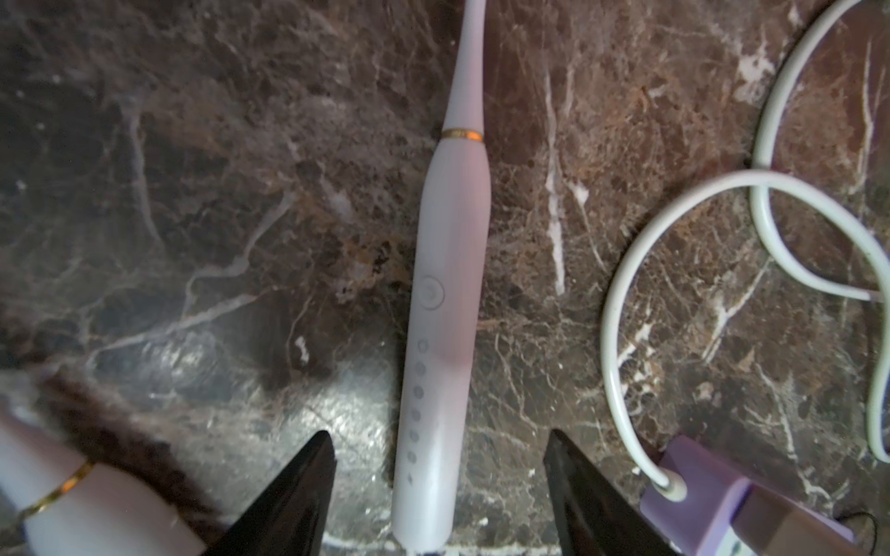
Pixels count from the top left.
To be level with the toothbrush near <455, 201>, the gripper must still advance 0.03m.
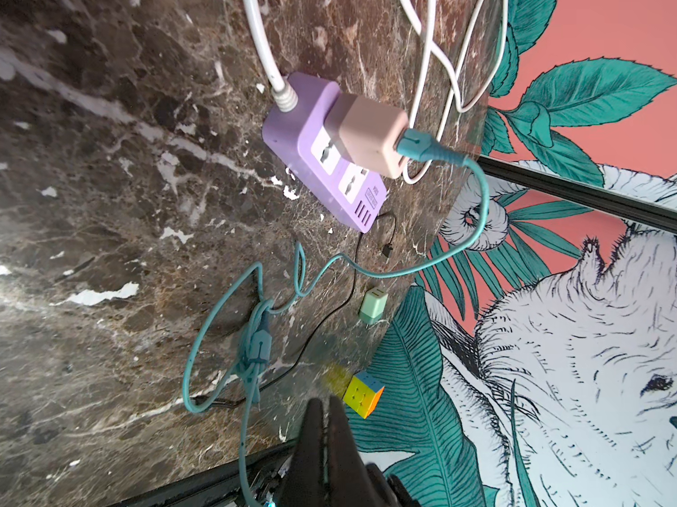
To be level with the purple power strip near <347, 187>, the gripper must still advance 0.17m.
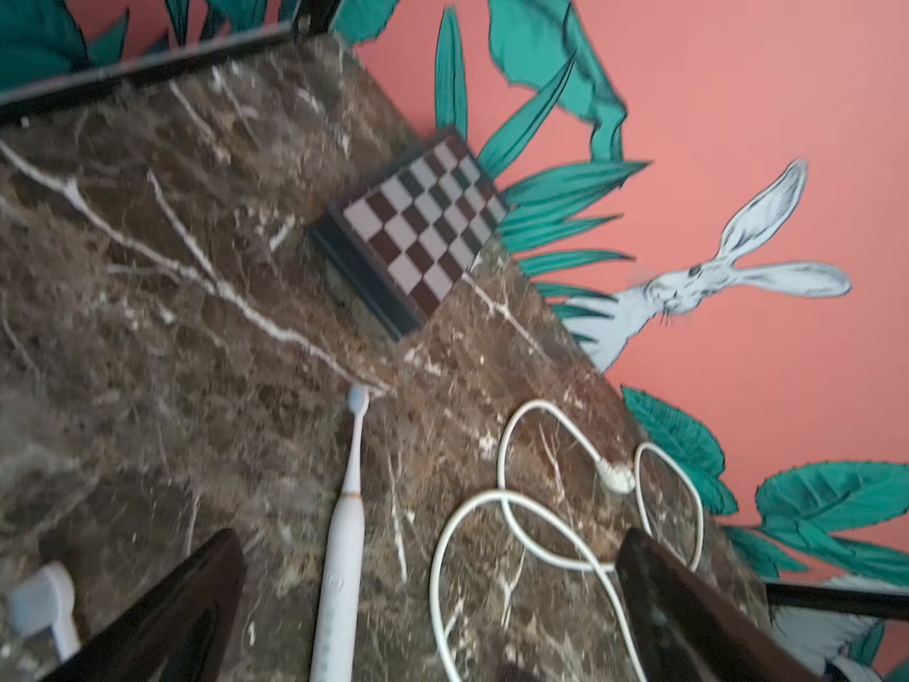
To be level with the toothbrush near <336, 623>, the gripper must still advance 0.07m.
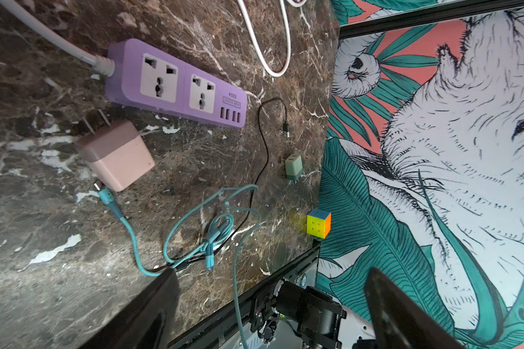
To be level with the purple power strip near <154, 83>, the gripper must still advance 0.14m.
